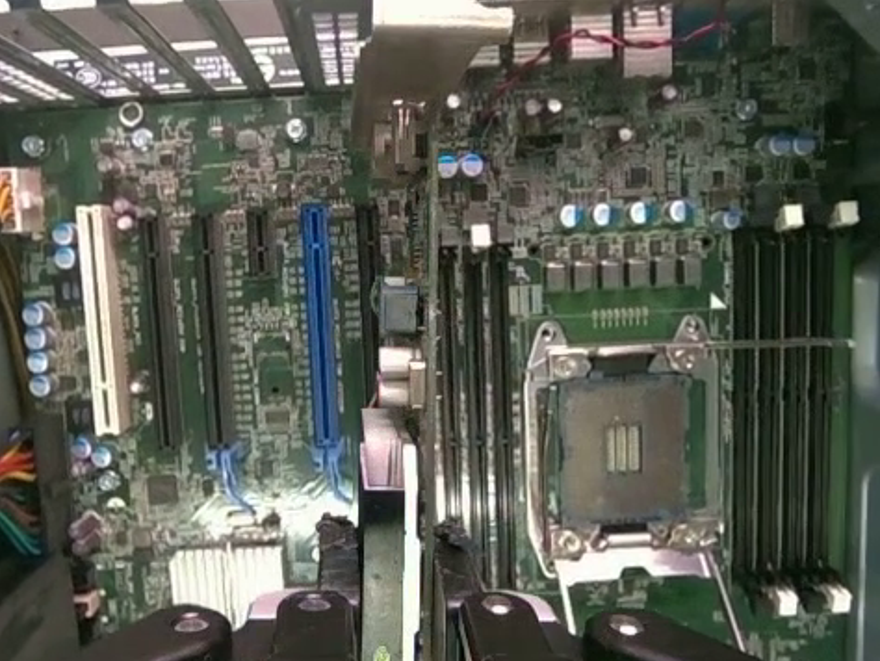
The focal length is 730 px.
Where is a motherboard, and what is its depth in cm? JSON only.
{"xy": [609, 257], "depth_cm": 27.9}
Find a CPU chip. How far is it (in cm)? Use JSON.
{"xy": [622, 424], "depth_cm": 28.5}
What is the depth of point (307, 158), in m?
0.277
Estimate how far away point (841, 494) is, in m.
0.288
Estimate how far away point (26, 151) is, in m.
0.276
